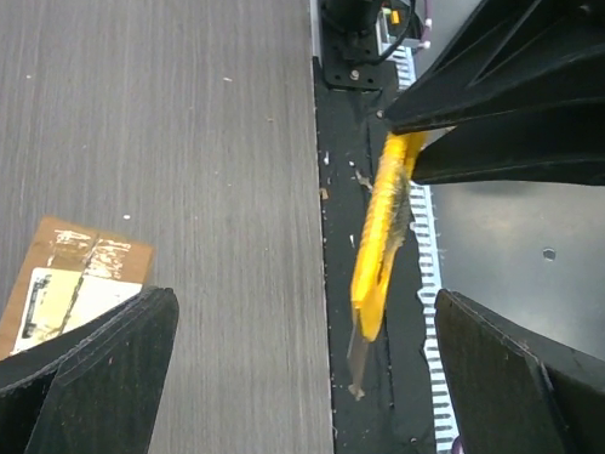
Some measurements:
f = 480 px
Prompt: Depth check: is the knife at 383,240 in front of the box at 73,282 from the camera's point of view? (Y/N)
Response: Y.

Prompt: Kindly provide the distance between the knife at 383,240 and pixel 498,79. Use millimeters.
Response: 74 mm.

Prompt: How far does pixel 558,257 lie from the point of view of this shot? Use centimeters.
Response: 54.3 cm.

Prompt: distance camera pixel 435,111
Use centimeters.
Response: 18.3 cm.

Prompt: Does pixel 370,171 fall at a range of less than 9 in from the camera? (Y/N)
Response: N.

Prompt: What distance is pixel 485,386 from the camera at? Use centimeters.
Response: 10.5 cm.

